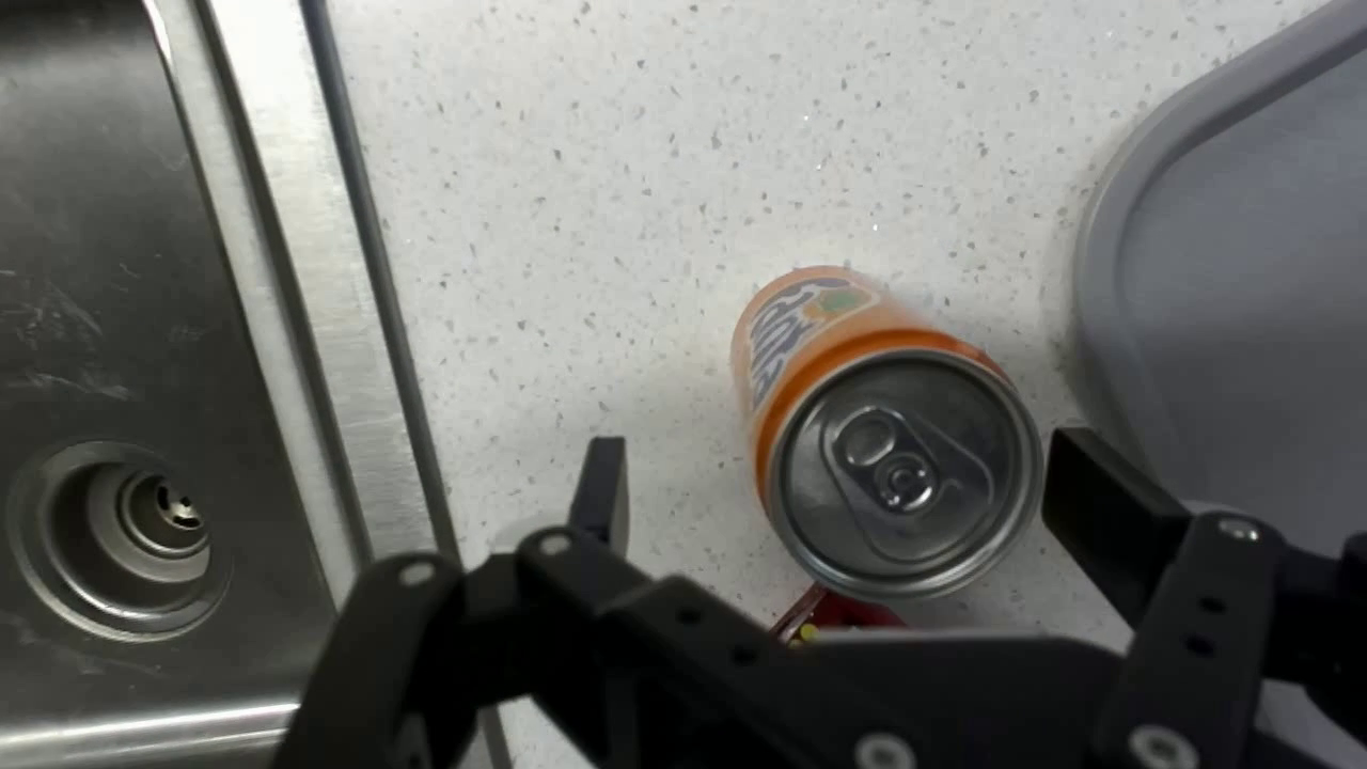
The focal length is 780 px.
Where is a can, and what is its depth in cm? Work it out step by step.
Pixel: (894, 436)
Endpoints: (760, 498), (990, 360)
Span in pixels = √((990 - 760)² + (498 - 360)²) = 268 px
Real span ≈ 5.3 cm
Depth = focal length × real span / span in pixels = 780 × 5.3 / 268 = 15.4 cm
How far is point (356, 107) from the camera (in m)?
0.235
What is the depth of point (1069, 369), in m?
0.257
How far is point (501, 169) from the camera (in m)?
0.240
